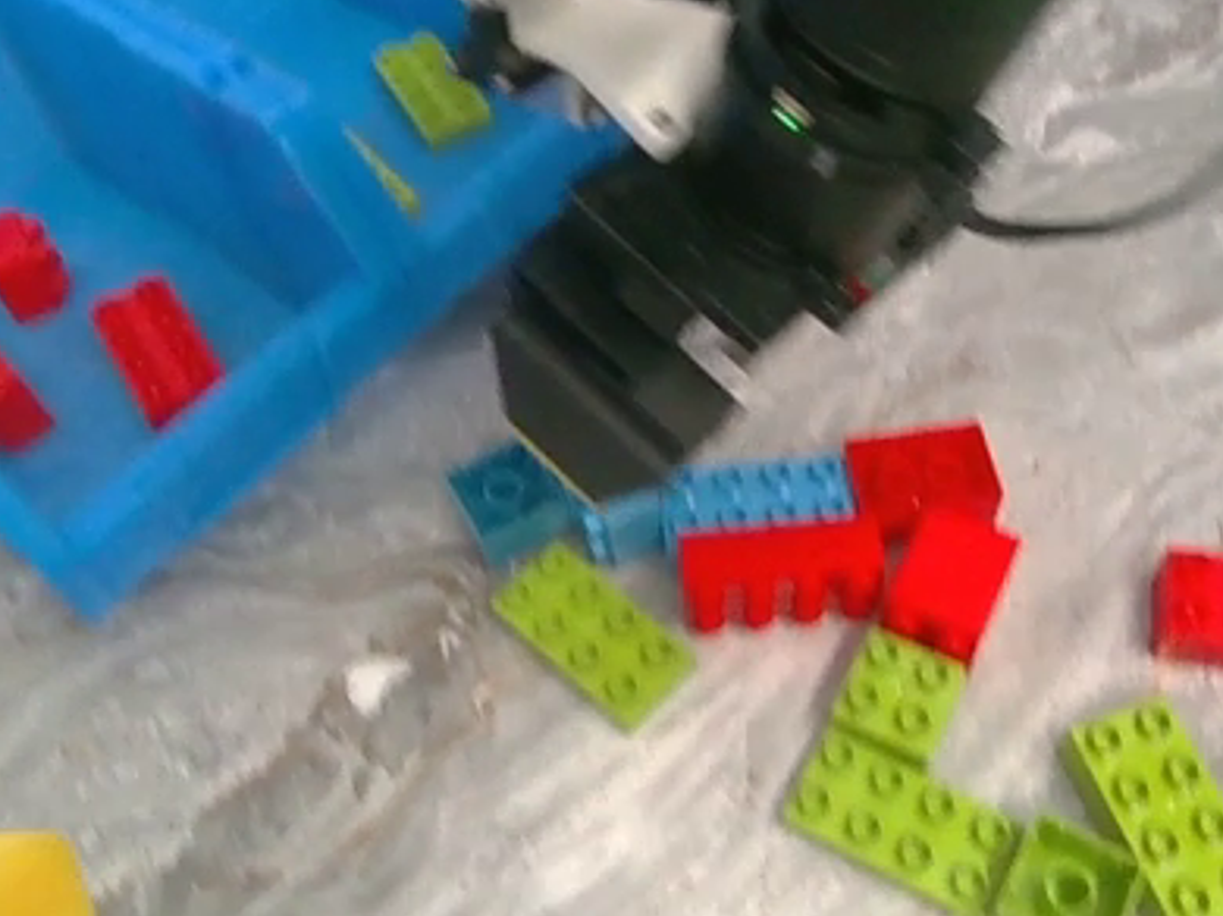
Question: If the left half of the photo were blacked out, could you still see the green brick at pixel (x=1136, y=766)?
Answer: yes

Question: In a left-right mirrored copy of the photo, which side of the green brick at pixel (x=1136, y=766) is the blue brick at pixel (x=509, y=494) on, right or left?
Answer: right

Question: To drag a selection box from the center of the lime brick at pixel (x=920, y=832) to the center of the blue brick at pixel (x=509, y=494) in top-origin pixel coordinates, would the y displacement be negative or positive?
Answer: negative

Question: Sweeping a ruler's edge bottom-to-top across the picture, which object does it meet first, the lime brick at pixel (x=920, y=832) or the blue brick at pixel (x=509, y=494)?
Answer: the lime brick

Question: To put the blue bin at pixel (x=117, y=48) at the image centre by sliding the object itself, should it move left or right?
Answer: right

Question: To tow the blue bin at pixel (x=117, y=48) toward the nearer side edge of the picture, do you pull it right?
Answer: no

